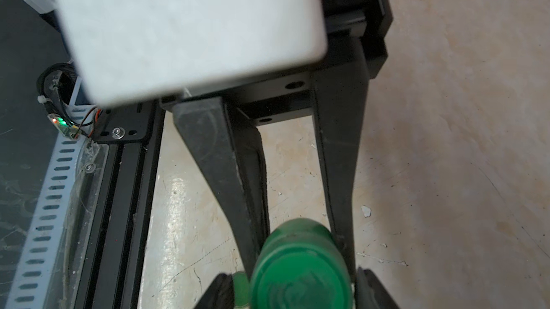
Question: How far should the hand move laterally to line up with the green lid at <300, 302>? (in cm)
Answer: 0.2 right

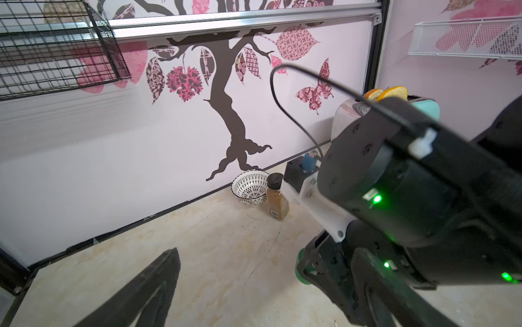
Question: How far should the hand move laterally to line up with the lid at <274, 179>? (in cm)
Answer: 2.7 right

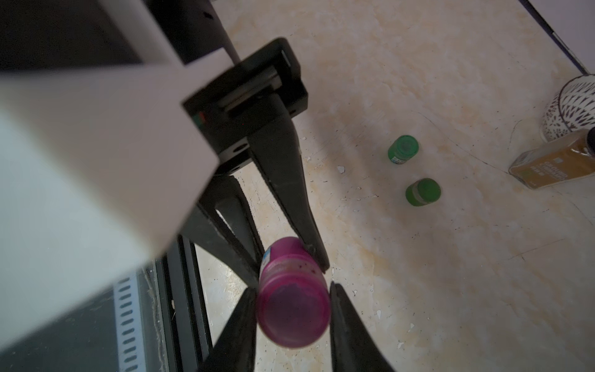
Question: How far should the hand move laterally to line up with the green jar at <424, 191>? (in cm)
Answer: 18.4 right

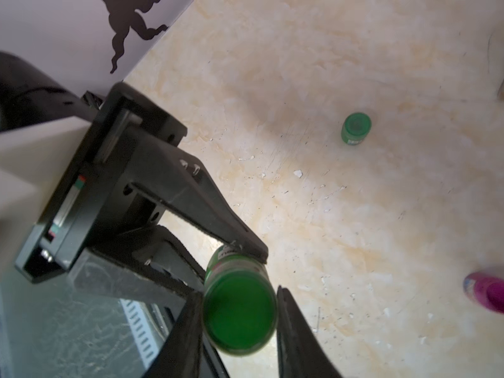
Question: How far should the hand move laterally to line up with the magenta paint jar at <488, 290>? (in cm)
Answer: 25.6 right

